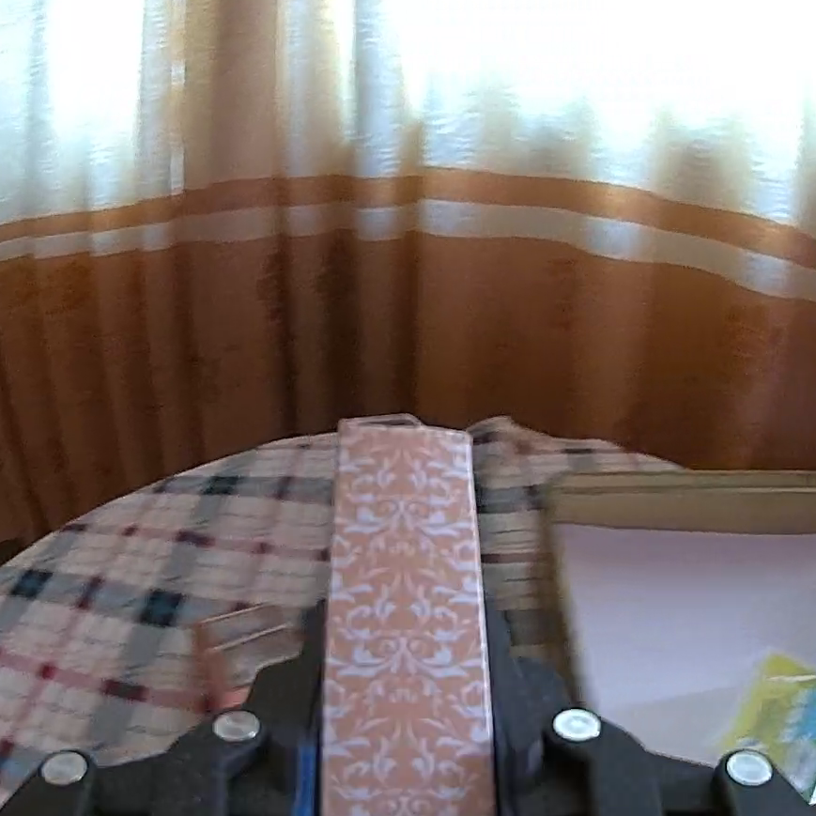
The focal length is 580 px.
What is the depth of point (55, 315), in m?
0.748
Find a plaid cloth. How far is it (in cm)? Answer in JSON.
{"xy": [73, 645], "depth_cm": 23.3}
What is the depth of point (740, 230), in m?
0.411
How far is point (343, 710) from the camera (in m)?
0.078
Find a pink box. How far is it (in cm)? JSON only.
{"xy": [408, 717], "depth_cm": 7.8}
